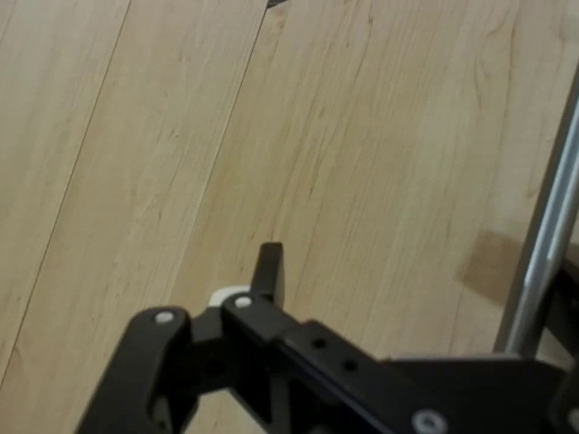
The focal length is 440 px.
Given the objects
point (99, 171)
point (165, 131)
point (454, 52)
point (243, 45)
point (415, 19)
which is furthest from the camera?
point (99, 171)

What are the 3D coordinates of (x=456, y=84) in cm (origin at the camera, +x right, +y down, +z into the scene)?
(11.7, -9.2, 30.0)

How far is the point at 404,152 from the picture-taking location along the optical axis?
0.312 metres

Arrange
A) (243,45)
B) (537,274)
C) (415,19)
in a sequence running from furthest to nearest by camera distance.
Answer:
(243,45), (415,19), (537,274)

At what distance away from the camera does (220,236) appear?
16.00 inches

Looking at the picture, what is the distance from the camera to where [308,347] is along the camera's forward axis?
0.089m

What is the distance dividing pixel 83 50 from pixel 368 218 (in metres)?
0.528

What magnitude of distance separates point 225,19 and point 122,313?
1.060 feet

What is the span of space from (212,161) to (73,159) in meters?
0.261

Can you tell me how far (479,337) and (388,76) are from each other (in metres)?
0.200

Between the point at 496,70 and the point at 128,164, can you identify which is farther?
the point at 128,164

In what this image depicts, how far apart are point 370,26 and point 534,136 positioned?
0.163 m

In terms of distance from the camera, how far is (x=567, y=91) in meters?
0.256

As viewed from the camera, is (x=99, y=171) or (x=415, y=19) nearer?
(x=415, y=19)

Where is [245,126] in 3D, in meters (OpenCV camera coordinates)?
(-0.041, -0.084, 0.417)

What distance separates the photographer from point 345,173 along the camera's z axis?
33.9 centimetres

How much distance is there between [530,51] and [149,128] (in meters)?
0.389

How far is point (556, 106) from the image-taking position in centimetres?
25.8

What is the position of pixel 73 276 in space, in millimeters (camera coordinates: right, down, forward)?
(-250, 70, 537)

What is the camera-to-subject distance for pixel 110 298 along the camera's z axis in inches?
19.10

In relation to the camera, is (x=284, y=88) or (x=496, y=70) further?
(x=284, y=88)

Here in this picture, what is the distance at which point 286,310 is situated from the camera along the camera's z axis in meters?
0.345

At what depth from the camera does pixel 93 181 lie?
55.5 cm
